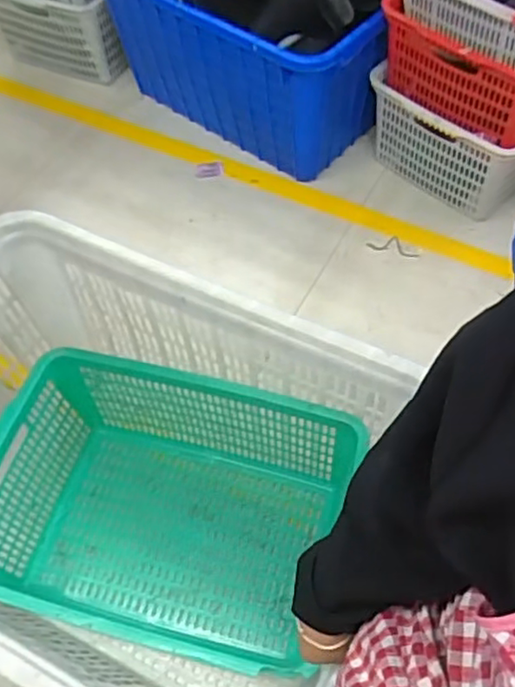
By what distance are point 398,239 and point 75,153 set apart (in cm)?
87.3

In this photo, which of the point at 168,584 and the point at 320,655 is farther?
the point at 168,584

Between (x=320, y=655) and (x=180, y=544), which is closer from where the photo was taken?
(x=320, y=655)

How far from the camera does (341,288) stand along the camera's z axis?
1.489 m

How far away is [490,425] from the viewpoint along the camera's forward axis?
0.730 feet

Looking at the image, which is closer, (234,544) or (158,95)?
(234,544)

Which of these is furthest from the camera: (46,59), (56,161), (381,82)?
(46,59)

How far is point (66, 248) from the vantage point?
1.077 meters

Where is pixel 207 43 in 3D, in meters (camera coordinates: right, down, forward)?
(-0.109, -0.659, 1.457)

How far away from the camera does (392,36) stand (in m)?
1.414

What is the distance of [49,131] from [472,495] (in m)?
1.783

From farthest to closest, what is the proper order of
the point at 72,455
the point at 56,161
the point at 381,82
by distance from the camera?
the point at 56,161 → the point at 381,82 → the point at 72,455

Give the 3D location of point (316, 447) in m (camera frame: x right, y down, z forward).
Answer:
(0.107, 0.188, 1.140)

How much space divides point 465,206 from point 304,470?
0.796m

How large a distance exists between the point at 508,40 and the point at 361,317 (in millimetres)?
615

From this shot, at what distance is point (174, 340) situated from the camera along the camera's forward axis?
1.190 meters

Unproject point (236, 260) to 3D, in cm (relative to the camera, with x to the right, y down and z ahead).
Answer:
(-4.8, -19.6, 154.9)

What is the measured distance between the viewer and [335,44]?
1.322 meters

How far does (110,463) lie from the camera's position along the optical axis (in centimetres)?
125.8

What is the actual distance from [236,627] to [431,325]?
735mm

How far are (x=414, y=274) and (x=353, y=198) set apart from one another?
267 mm

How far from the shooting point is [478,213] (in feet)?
5.064

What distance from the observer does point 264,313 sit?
97.4 cm
